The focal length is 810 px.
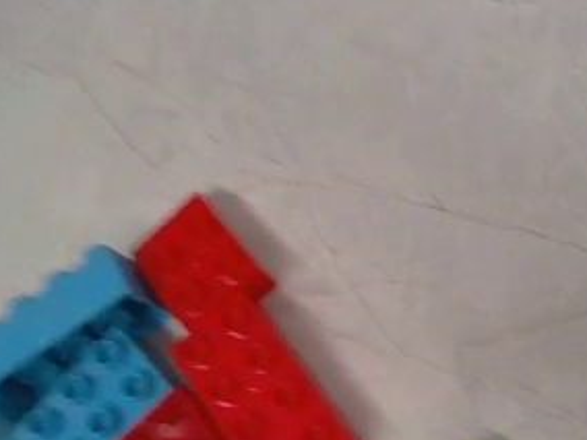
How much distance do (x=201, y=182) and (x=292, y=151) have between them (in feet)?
0.119

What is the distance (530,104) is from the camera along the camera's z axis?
274mm

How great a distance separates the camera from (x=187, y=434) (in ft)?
0.833

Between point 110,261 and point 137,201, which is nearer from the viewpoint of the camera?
point 110,261

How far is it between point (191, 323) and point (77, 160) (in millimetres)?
100

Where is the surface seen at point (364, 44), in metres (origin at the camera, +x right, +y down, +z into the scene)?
(0.027, -0.063, 0.306)

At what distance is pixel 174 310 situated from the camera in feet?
0.898

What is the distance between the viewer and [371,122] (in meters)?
0.293

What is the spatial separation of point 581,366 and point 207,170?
153 mm

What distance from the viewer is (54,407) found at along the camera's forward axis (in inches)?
10.75

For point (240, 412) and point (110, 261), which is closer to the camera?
point (240, 412)

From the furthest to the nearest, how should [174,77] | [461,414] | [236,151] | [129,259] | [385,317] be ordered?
[174,77] > [236,151] > [129,259] > [385,317] > [461,414]

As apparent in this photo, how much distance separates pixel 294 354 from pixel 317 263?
0.120 ft

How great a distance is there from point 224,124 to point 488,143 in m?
0.100

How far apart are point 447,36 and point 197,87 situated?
98 mm

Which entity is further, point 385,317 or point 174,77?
point 174,77

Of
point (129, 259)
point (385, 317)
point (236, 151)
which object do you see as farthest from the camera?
point (236, 151)

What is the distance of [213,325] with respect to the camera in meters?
0.266

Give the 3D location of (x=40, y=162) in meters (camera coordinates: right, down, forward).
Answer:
(-0.100, -0.022, 0.340)

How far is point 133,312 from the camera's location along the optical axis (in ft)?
0.920

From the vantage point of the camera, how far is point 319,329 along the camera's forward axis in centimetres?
27.1

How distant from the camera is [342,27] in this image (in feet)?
1.026

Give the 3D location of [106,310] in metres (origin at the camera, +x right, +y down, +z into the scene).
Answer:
(-0.061, 0.031, 0.274)
